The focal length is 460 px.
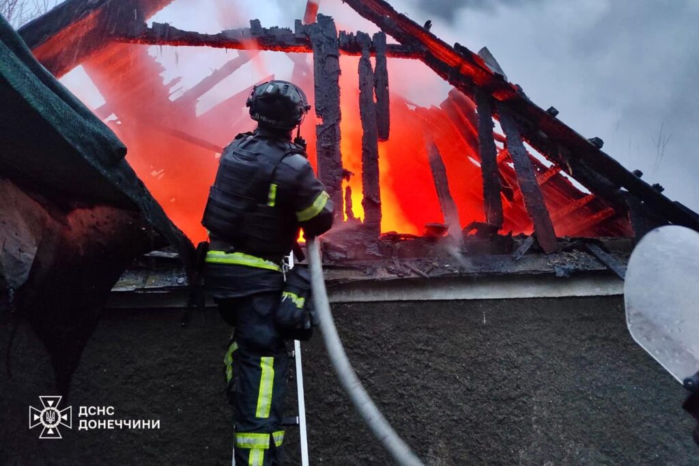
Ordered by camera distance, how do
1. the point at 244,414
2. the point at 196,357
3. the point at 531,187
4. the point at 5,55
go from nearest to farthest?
the point at 5,55 → the point at 244,414 → the point at 196,357 → the point at 531,187

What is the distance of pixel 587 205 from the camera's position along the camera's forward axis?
16.6 feet

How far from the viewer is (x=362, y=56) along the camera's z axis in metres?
4.87

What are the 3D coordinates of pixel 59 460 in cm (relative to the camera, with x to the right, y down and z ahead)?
(-211, 166, 332)

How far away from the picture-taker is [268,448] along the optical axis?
2621 mm

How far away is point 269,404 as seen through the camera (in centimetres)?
271

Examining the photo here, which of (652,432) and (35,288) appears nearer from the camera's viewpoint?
(35,288)

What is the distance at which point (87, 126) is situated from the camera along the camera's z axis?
7.51 ft

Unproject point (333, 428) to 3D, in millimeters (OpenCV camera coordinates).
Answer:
(-126, 1536, 3594)

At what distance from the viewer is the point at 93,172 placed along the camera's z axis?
2.40 meters

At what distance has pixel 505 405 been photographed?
3.77 meters

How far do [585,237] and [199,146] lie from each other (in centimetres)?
522

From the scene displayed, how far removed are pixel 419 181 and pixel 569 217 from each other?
178 centimetres

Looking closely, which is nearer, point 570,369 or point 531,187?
point 570,369

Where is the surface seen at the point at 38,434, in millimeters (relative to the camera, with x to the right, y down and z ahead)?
(-2252, 1459, 3309)

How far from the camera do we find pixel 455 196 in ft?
19.1

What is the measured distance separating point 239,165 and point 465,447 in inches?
110

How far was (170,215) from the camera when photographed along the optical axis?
20.1ft

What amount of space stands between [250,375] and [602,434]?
3.05 m

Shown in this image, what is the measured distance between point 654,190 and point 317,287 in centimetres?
385

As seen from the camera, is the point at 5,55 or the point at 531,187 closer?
the point at 5,55

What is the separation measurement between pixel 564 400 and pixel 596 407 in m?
0.30

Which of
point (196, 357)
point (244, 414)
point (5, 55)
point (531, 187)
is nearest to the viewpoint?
point (5, 55)
